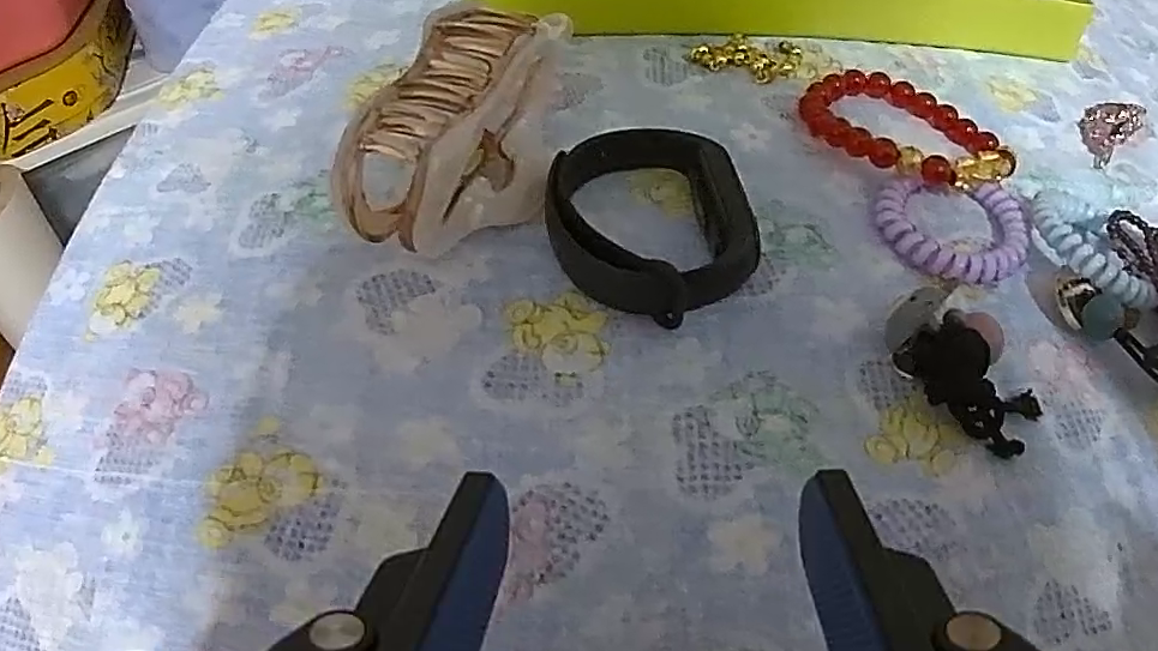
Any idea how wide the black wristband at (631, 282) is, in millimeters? About 54 mm across.
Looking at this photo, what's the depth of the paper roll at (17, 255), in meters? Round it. About 0.58 m.
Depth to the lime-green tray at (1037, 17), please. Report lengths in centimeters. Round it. It's 28 cm away.
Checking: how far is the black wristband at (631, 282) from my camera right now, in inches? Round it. 7 in from the camera.
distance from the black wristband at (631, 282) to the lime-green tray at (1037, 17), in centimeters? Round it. Roughly 24 cm.
